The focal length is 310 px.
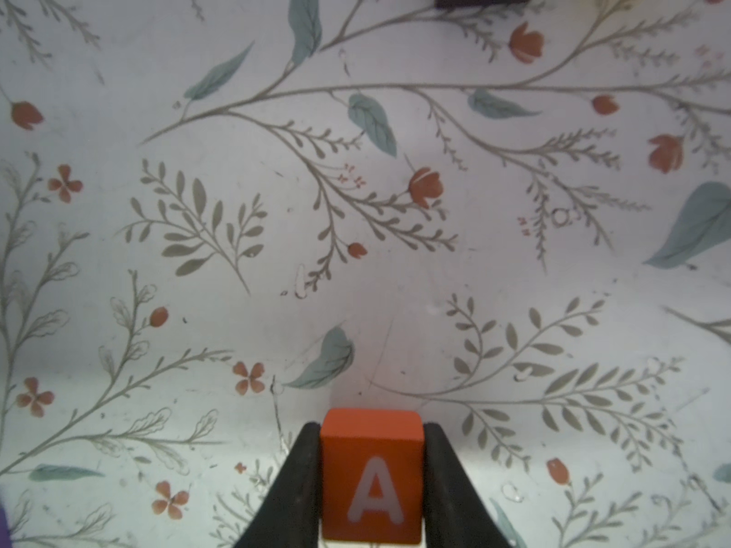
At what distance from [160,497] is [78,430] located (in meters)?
0.04

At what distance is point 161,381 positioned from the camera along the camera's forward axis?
0.12 meters

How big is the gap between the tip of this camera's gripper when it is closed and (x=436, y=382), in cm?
2.9

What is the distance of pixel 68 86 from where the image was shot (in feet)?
0.36

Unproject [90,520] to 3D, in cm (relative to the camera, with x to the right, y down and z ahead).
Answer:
(-10.5, 8.8, 12.1)

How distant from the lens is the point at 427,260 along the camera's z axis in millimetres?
105

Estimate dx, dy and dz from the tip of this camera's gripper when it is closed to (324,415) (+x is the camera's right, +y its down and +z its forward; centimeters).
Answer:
(-1.7, -0.2, 1.6)

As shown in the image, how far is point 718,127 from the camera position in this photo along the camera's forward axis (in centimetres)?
9.6

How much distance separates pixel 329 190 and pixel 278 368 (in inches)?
2.42

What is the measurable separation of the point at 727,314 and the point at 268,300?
15.5 cm

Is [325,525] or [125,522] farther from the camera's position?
[125,522]

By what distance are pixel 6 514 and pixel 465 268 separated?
196 millimetres

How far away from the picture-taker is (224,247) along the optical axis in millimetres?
110

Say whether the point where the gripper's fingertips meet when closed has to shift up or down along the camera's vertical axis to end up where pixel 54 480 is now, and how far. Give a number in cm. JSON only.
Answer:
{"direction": "down", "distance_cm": 2.4}

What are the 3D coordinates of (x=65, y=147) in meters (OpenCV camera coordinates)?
(-0.108, -0.042, 0.112)

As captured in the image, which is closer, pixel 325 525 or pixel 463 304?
pixel 325 525

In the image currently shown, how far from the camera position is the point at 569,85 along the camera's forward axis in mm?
98

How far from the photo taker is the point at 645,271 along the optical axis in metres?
0.10

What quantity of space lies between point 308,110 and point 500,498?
0.469 feet

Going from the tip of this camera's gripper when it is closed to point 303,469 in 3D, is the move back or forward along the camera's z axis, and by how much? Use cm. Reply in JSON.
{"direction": "back", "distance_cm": 2.0}

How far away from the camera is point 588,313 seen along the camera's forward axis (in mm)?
102

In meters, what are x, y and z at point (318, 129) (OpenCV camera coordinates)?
(-0.016, -0.046, 0.105)

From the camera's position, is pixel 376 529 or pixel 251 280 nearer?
pixel 376 529

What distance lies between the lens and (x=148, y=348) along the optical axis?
0.12 m

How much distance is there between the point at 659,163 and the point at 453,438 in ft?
0.36
